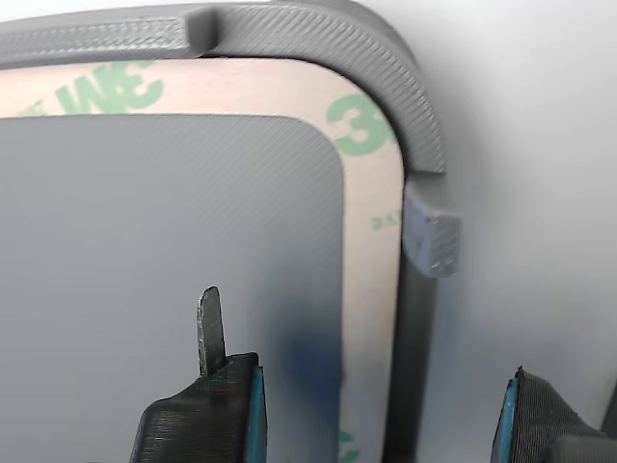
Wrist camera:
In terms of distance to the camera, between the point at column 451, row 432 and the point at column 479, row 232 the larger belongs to the point at column 451, row 432.
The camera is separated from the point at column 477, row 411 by 22 cm.
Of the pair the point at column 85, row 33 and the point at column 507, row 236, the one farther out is the point at column 507, row 236.
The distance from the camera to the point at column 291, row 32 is 11 cm.
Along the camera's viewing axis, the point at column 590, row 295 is 20 cm out.
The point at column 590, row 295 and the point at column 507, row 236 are 4 cm apart.
